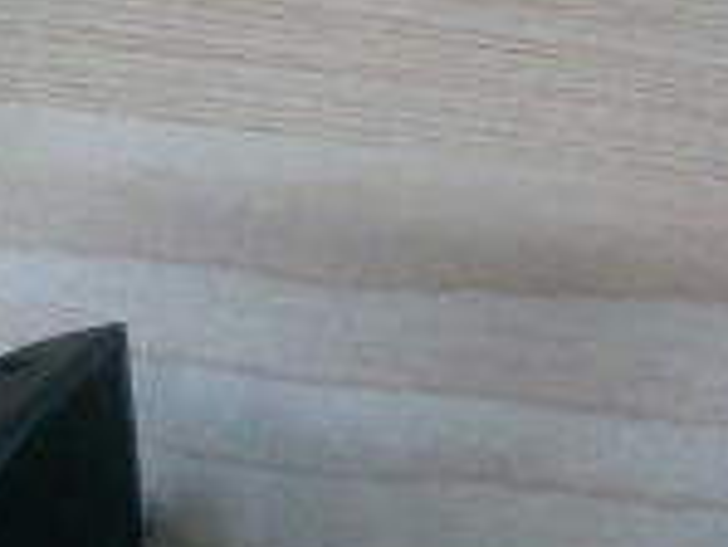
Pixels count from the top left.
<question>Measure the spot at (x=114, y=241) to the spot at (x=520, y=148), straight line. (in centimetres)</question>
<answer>approx 4.7 centimetres</answer>
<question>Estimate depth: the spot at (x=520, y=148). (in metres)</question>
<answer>The depth is 0.123 metres.</answer>
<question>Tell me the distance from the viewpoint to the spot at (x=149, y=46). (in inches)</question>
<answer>Its depth is about 5.3 inches.</answer>
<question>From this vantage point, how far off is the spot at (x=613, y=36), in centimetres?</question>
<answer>13.1 centimetres or so.</answer>
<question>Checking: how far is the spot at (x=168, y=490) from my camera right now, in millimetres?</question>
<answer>I'd estimate 105 millimetres.</answer>
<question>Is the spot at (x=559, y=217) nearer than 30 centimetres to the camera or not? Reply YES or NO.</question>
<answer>YES</answer>
